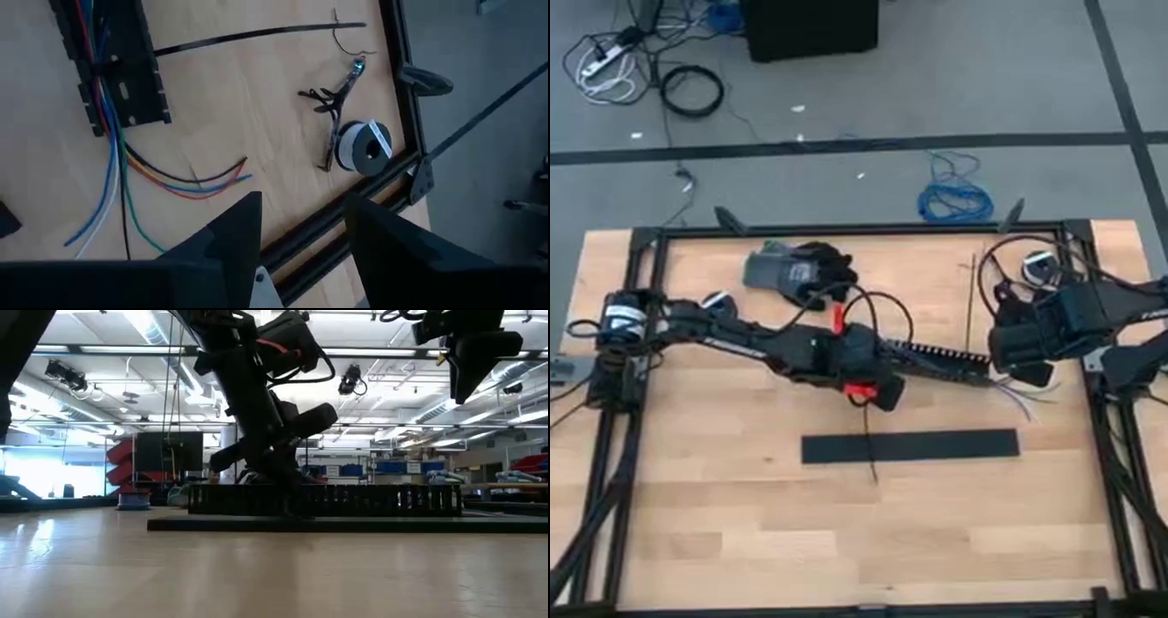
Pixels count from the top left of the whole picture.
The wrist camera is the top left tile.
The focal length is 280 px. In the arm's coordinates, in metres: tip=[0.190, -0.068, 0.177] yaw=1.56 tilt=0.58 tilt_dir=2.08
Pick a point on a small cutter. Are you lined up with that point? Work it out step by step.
Small cutter: at (341, 92)
Spot straight below the gripper: (192, 159)
Error right in the image ~ 0.175 m
Error up in the image ~ 0.074 m
Image right, in the arm's axes = (cos(yaw), sin(yaw)) = (cos(1.56), sin(1.56)) = (0.011, 1.000)
Image up, in the arm's axes = (-sin(yaw), cos(yaw)) = (-1.000, 0.011)
Move = error right * image right + error up * image up = 0.175 * (0.011, 1.000) + 0.074 * (-1.000, 0.011) = (-0.072, 0.176) m
Target = tip + move = (0.190, -0.068) + (-0.072, 0.176) = (0.118, 0.108) m
Length of the move = sqrt((-0.072)**2 + 0.176**2) = 0.190 m
Lined up (within 0.02 m)? 0.190 >= 0.02, so no
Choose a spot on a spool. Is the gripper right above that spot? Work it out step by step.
Spool: at (364, 148)
Spot straight below the gripper: (192, 159)
Error right in the image ~ 0.199 m
Error up in the image ~ 0.006 m
Image right, in the arm's axes = (cos(yaw), sin(yaw)) = (cos(1.56), sin(1.56)) = (0.011, 1.000)
Image up, in the arm's axes = (-sin(yaw), cos(yaw)) = (-1.000, 0.011)
Move = error right * image right + error up * image up = 0.199 * (0.011, 1.000) + 0.006 * (-1.000, 0.011) = (-0.004, 0.199) m
Target = tip + move = (0.190, -0.068) + (-0.004, 0.199) = (0.186, 0.131) m
Length of the move = sqrt((-0.004)**2 + 0.199**2) = 0.199 m
Lined up (within 0.02 m)? 0.199 >= 0.02, so no
